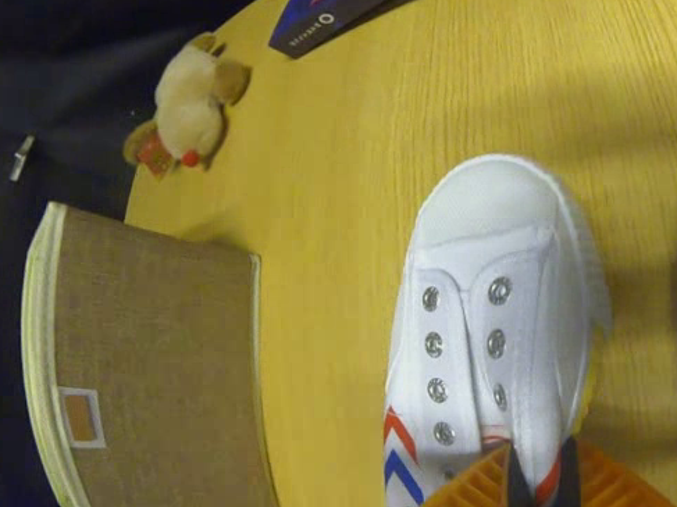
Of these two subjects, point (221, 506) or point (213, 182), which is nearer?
point (221, 506)

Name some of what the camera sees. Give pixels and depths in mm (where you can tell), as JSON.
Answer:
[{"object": "brown fabric storage box", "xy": [153, 392]}, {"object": "small plush dog", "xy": [189, 106], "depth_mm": 478}]

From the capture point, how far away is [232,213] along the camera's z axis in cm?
42.3

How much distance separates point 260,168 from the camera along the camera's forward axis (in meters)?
0.407

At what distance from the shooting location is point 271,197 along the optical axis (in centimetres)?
38.0

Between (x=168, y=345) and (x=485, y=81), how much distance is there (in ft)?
0.914

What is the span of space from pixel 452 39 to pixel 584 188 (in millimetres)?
173

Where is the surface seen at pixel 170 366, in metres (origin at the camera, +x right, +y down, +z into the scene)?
(-0.122, 0.080, 0.287)

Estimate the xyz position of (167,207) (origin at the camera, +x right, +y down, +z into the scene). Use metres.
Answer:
(-0.230, -0.065, 0.563)

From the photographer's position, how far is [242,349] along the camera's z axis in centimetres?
33.6

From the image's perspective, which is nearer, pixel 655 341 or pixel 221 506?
pixel 655 341

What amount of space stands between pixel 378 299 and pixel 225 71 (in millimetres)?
384

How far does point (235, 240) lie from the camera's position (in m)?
0.406

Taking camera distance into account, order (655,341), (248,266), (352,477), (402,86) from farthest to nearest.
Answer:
(248,266), (402,86), (352,477), (655,341)

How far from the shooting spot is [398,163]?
0.934 feet

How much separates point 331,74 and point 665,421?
378 mm

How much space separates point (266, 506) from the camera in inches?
11.98

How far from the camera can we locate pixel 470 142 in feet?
0.815
